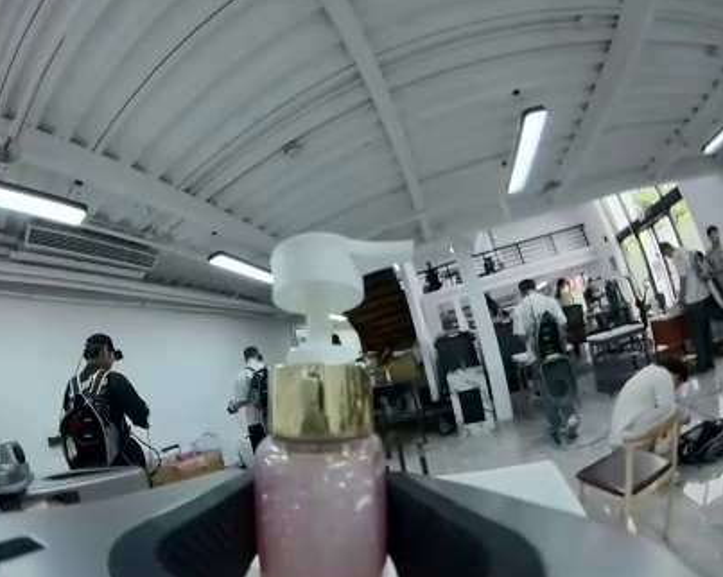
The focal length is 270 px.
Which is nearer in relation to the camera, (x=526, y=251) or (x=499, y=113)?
(x=499, y=113)

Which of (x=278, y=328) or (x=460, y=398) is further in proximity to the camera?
(x=278, y=328)

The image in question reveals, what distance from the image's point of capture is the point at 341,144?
2121 millimetres

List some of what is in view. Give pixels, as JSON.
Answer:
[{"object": "bottle", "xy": [322, 561]}]

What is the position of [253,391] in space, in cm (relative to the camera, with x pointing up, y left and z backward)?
(-98.2, 103.4, -234.0)

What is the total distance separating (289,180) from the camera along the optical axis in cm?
233.7

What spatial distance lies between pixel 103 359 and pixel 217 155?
1646 mm

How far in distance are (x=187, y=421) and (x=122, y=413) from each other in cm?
187.7

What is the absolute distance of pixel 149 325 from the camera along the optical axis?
2732 mm

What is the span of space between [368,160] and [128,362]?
10.859 feet

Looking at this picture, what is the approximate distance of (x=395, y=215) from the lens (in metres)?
3.505

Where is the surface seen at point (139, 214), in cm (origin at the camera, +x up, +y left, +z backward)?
(73.8, 191.6, -193.2)

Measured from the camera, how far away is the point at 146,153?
4.859 ft

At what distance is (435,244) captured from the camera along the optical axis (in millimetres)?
3988

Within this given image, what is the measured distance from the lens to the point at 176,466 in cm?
173.1

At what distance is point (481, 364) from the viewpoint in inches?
148.13

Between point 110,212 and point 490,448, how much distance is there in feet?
14.132
